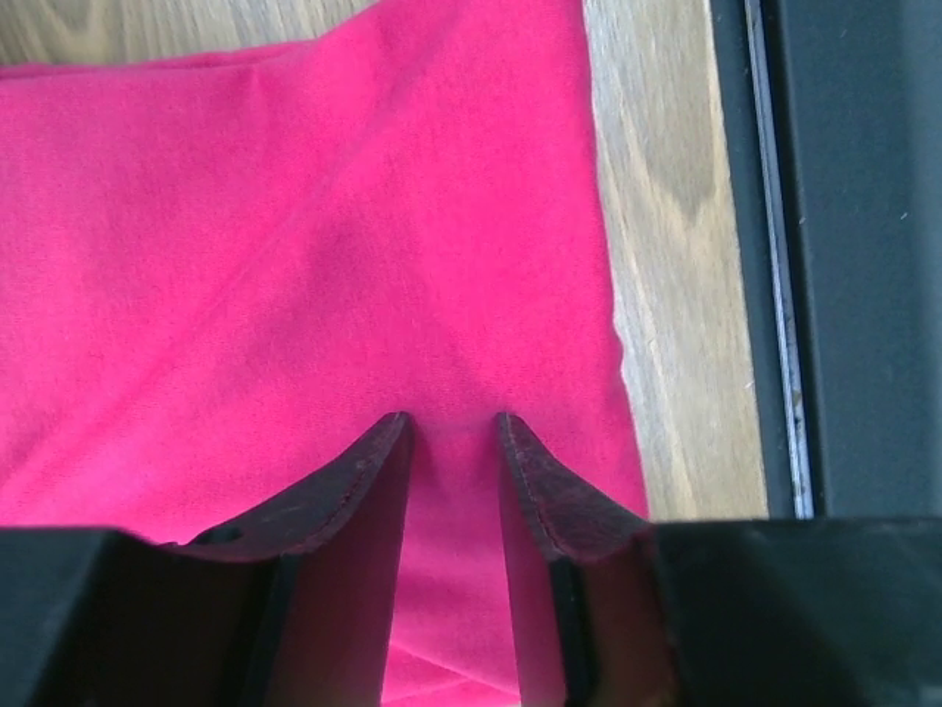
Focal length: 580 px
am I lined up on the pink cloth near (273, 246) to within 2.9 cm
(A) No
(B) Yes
(A)

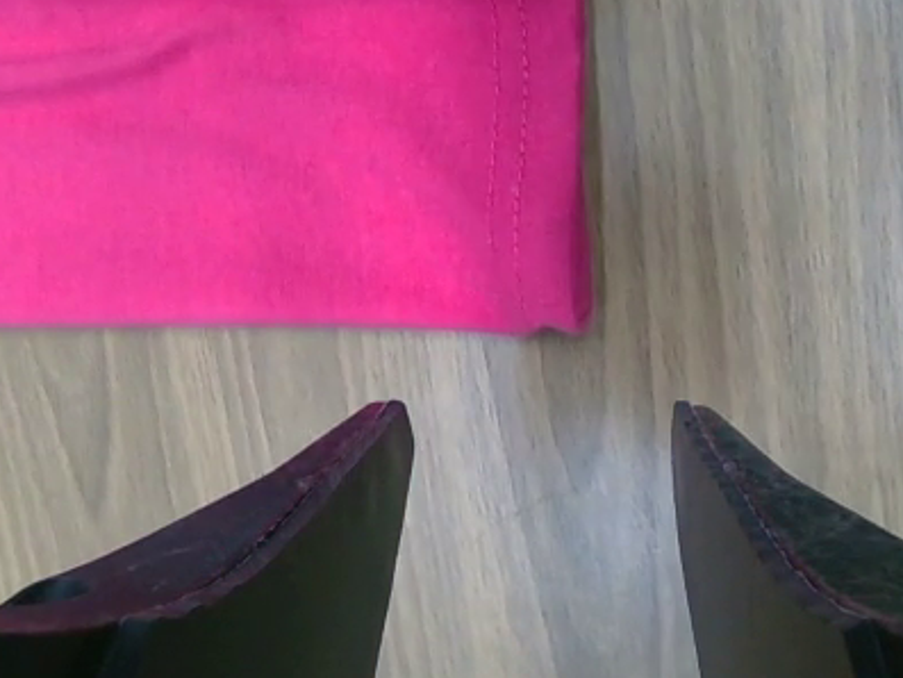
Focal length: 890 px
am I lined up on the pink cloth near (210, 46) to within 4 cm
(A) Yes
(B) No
(B)

